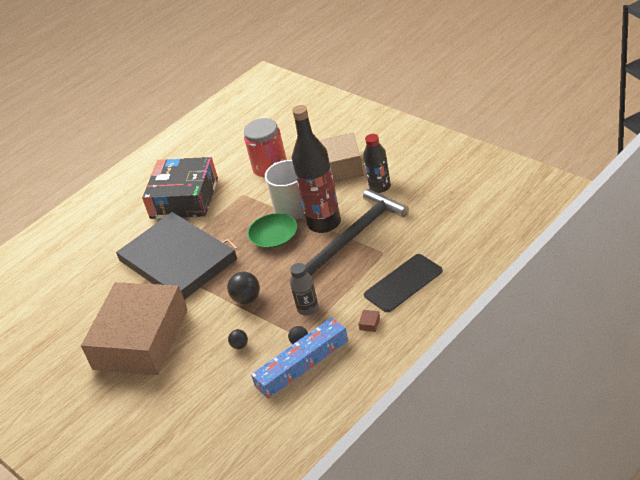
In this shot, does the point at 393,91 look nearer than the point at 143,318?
No

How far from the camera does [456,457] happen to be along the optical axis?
5.793 feet

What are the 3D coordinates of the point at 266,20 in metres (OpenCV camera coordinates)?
(-0.254, -1.040, 4.763)

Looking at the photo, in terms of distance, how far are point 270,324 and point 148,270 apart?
319mm

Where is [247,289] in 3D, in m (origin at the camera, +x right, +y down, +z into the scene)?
(-0.146, 0.099, 2.018)

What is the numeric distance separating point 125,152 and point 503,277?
8.976ft

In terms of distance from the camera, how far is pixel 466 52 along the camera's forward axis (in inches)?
168.06

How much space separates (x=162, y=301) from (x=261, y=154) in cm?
48.0

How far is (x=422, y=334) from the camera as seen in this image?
191.9 centimetres

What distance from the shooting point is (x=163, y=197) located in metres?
2.27

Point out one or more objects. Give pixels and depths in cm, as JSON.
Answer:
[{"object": "bottle", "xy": [303, 290], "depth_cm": 196.1}]

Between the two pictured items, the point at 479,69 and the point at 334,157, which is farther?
the point at 479,69

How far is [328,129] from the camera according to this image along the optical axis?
8.101 ft

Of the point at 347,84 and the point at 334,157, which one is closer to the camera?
the point at 334,157

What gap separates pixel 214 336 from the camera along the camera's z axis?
6.588 ft

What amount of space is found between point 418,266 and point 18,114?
2973 millimetres

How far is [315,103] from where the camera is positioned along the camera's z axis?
8.409 ft

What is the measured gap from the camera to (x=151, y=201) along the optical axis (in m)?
2.29
